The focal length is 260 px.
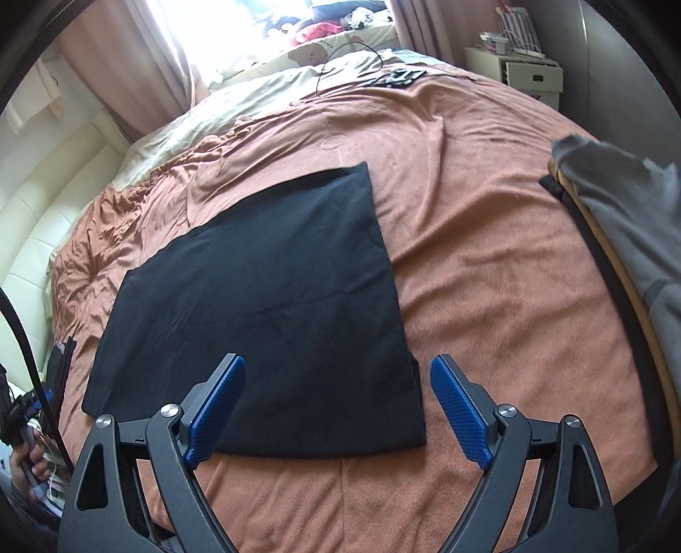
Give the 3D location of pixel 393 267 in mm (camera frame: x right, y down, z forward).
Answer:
(57, -23, 284)

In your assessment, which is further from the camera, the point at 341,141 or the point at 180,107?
the point at 180,107

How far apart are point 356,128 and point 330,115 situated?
0.084m

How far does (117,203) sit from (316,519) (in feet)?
3.888

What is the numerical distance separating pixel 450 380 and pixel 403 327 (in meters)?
0.148

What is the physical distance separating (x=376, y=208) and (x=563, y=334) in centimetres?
26.3

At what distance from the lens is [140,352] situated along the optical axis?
352 millimetres

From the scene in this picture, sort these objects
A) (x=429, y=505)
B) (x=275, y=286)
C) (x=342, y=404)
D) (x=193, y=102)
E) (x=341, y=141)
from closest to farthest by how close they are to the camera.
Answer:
(x=429, y=505) → (x=342, y=404) → (x=275, y=286) → (x=341, y=141) → (x=193, y=102)

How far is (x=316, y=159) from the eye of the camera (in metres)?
0.437

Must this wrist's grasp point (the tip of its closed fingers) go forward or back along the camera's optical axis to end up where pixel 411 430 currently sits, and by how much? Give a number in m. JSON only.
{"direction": "forward", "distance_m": 0.064}

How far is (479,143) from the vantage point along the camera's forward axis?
352 mm

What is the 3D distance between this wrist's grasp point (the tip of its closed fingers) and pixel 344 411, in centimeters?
11.5

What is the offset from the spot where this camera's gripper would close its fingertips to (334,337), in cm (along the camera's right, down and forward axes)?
(-0.5, 1.0, 13.4)

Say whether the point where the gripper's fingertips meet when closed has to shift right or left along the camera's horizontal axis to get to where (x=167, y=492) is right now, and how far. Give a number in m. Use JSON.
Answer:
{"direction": "left", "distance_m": 0.043}

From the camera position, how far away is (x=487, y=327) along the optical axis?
21.7cm

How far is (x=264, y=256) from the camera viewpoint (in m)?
0.352

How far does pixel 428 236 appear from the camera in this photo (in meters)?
0.281

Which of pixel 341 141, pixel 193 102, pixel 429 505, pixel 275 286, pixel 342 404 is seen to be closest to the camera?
pixel 429 505

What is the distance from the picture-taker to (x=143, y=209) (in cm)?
69.0

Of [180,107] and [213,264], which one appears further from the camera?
[180,107]

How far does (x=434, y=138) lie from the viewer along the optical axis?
37.4cm

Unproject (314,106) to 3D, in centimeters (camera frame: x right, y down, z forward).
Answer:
(-5.7, -42.5, 52.8)

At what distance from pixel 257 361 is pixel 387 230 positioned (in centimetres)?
20.8

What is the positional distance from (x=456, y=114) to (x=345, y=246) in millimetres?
357

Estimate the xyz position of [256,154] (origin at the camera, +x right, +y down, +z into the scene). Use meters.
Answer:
(-0.176, -0.290, 0.514)

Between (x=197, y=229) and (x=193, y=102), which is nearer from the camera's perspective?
(x=197, y=229)

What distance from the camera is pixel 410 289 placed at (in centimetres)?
26.4
